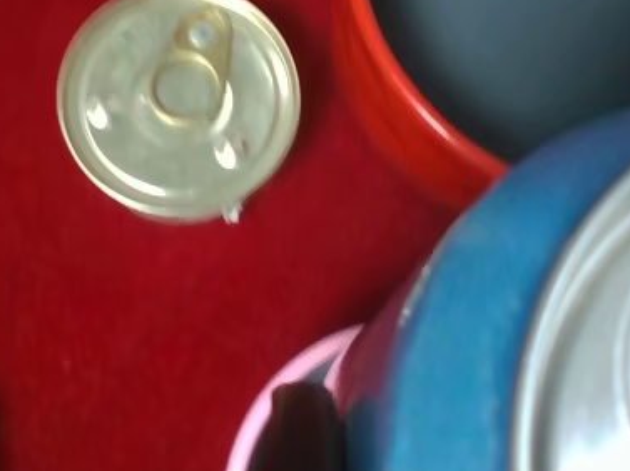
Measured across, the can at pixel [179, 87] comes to 7 cm.
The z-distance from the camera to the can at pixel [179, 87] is 28 cm.
